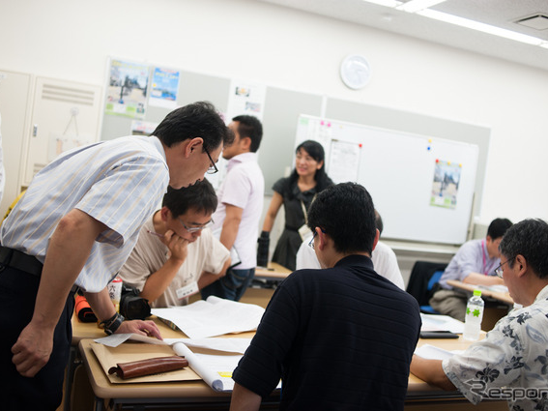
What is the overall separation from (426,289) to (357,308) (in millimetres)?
3633

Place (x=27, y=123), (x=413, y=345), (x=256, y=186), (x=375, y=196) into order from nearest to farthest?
(x=413, y=345)
(x=256, y=186)
(x=27, y=123)
(x=375, y=196)

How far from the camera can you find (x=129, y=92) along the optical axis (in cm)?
426

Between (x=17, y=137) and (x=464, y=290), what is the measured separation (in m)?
3.72

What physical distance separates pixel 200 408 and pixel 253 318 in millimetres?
559

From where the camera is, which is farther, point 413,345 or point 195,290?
point 195,290

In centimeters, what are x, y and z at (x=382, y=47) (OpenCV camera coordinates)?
(105, -153, 509)

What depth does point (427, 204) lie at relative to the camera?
17.5 feet

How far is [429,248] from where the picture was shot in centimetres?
538

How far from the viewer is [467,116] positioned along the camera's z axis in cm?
553

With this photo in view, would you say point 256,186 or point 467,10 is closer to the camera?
point 256,186

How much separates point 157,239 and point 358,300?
126 centimetres

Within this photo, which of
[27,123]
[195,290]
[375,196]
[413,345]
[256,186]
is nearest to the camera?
[413,345]

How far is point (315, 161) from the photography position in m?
4.18

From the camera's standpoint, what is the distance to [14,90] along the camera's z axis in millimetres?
3965

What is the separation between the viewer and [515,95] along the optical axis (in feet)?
18.9

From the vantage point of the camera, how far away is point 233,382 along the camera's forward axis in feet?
5.12

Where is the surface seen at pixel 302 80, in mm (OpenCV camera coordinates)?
(268, -1149, 4841)

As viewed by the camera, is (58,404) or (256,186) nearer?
(58,404)

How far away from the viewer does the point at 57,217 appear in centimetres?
133

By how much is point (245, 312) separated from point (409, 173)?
3377mm

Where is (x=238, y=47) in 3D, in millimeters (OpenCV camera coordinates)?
(-312, -1376, 4594)

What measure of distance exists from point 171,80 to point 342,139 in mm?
1633
